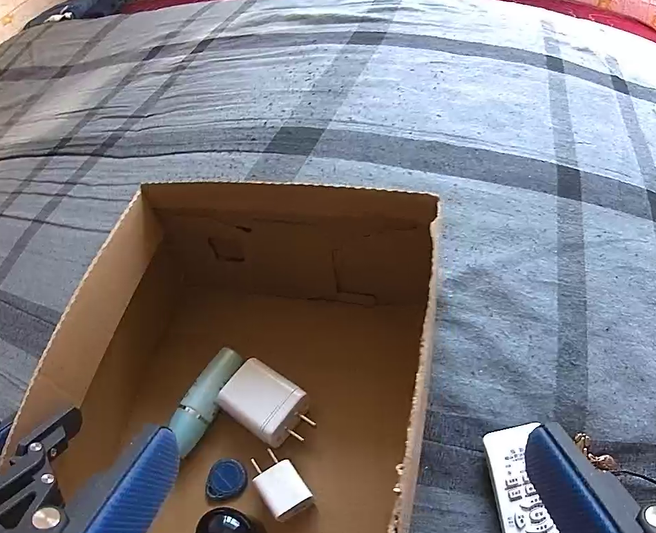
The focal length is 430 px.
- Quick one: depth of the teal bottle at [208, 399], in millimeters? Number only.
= 276
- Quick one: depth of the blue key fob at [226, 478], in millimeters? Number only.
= 254
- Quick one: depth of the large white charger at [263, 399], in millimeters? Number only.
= 265
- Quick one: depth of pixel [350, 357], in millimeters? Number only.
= 307
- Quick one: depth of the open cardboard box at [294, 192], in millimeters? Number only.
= 267
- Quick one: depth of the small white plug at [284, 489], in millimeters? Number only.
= 227
